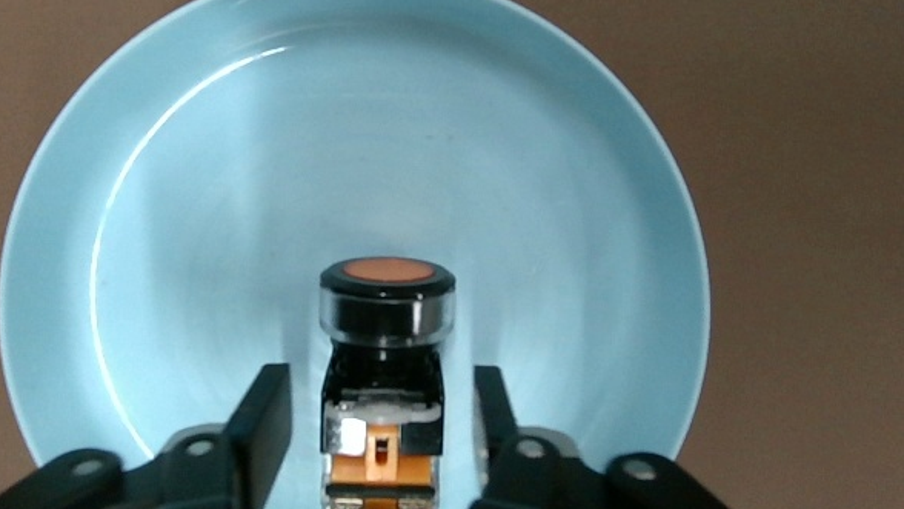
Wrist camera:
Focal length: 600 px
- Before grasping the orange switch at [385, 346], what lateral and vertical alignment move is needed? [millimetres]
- Relative to where the gripper currently aims, the orange switch at [385, 346] lies 3 mm right and 29 mm up.
